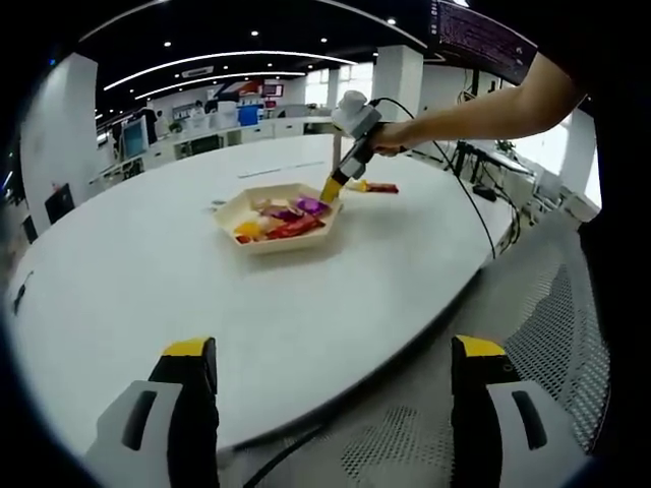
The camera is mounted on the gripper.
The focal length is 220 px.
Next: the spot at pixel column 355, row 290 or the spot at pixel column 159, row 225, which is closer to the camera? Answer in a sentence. The spot at pixel column 355, row 290 is closer.
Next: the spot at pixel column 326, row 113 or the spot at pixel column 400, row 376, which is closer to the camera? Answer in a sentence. The spot at pixel column 400, row 376 is closer.
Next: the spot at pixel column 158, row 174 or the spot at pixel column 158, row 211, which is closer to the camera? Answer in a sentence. The spot at pixel column 158, row 211 is closer.
